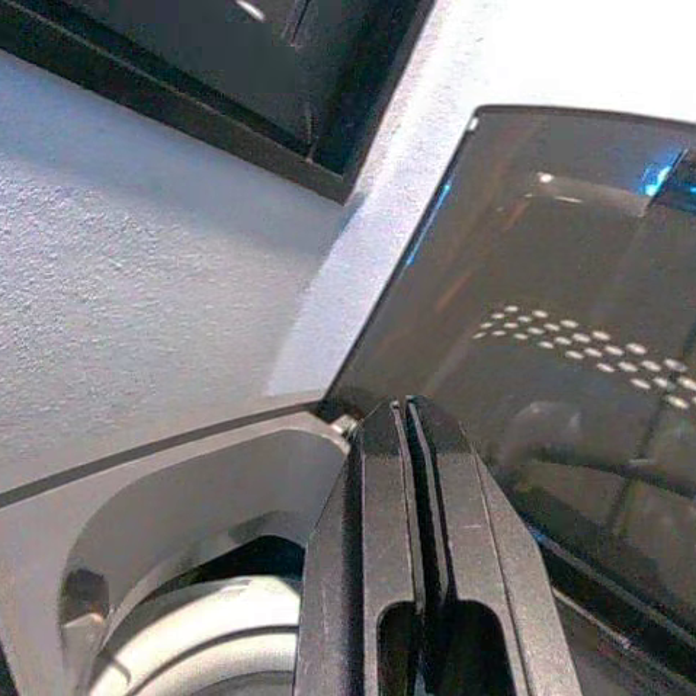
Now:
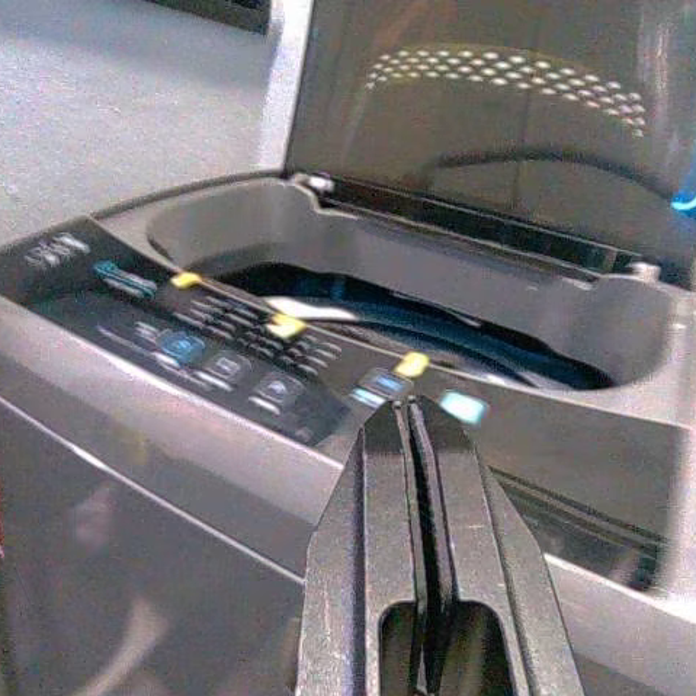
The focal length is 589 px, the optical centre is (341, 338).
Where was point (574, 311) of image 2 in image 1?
out of view
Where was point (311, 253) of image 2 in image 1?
hidden
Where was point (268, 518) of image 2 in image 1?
out of view
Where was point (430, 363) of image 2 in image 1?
out of view
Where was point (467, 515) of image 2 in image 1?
on the gripper
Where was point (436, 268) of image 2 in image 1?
hidden
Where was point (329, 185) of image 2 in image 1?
hidden
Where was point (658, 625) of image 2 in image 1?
out of view
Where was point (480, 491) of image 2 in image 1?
on the gripper
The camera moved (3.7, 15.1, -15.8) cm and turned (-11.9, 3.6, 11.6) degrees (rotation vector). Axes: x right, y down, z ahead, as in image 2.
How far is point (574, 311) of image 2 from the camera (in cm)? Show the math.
Match in image 1: out of view, so can't triangulate
Depth by eye: about 51.8 cm
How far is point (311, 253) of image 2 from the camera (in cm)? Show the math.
Match in image 1: hidden, so can't triangulate
Depth by eye: about 61.2 cm
